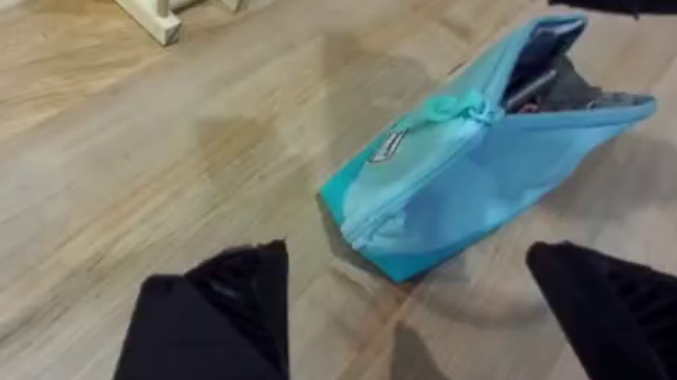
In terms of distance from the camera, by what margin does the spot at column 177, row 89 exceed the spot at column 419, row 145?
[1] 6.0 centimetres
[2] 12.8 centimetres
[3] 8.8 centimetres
1
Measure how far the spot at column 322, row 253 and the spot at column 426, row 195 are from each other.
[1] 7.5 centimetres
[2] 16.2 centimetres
1
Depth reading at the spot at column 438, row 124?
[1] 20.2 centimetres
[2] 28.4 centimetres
2
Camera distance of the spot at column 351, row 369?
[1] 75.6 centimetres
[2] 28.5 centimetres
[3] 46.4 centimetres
2
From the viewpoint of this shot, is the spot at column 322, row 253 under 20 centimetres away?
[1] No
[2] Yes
1
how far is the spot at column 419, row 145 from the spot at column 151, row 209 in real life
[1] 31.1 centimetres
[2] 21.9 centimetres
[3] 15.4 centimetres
3
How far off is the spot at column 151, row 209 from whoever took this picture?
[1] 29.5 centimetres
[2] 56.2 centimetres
1
